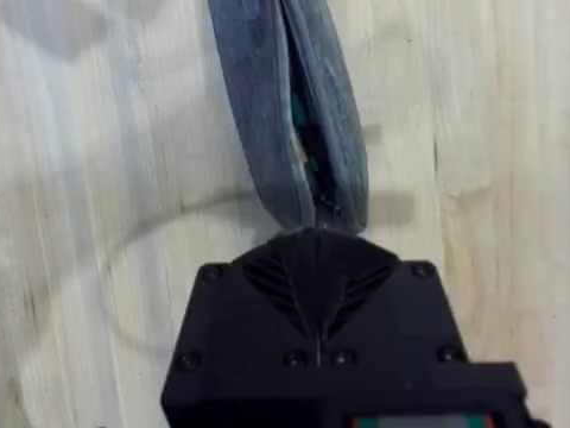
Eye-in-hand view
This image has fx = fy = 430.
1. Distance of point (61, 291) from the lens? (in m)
0.357 m
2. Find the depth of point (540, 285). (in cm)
36.8 cm
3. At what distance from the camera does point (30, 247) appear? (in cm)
35.3 cm
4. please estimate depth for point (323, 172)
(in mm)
298 mm
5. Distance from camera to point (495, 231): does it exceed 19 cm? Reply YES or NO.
YES
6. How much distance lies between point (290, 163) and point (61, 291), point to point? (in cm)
22.1 cm
